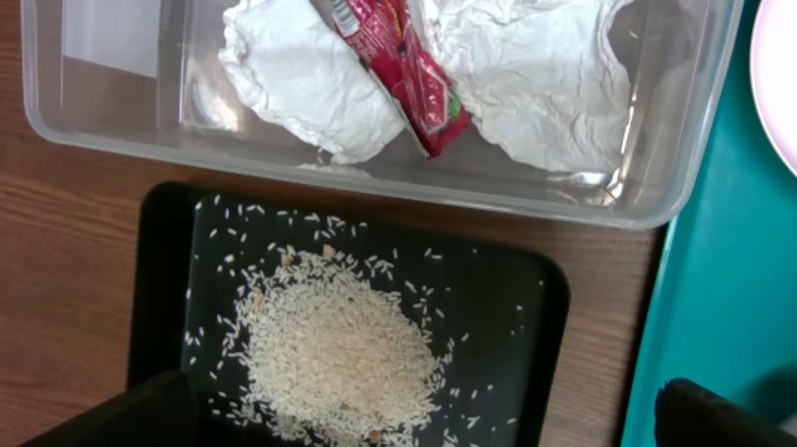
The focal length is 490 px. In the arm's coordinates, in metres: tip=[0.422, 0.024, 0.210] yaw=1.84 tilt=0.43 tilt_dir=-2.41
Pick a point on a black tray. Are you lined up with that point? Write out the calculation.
Black tray: pixel (497, 278)
Going straight down, the gripper lands at: (493, 255)
Gap right in the image ≈ 0.002 m
Gap up in the image ≈ -0.014 m
Image right, in the arm's axes = (cos(yaw), sin(yaw)) = (cos(1.84), sin(1.84)) = (-0.266, 0.964)
Image up, in the arm's axes = (-sin(yaw), cos(yaw)) = (-0.964, -0.266)
Move = gap right × image right + gap up × image up = 0.002 × (-0.266, 0.964) + (-0.014) × (-0.964, -0.266) = (0.013, 0.006) m
Goal = tip + move = (0.422, 0.024) + (0.013, 0.006) = (0.435, 0.030) m
Length of the move = √(0.013² + 0.006²) = 0.014 m
Lined up (within 0.02 m)? 0.014 < 0.02, so yes
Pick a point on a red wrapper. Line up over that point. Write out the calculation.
Red wrapper: pixel (369, 3)
Going straight down, the gripper lands at: (493, 255)
Gap right in the image ≈ -0.070 m
Gap up in the image ≈ 0.145 m
Image right, in the arm's axes = (cos(yaw), sin(yaw)) = (cos(1.84), sin(1.84)) = (-0.266, 0.964)
Image up, in the arm's axes = (-sin(yaw), cos(yaw)) = (-0.964, -0.266)
Move = gap right × image right + gap up × image up = -0.070 × (-0.266, 0.964) + 0.145 × (-0.964, -0.266) = (-0.121, -0.106) m
Goal = tip + move = (0.422, 0.024) + (-0.121, -0.106) = (0.301, -0.082) m
Length of the move = √((-0.121)² + (-0.106)²) = 0.161 m
Lined up to begin with (within 0.02 m)? 0.161 ≥ 0.02, so no
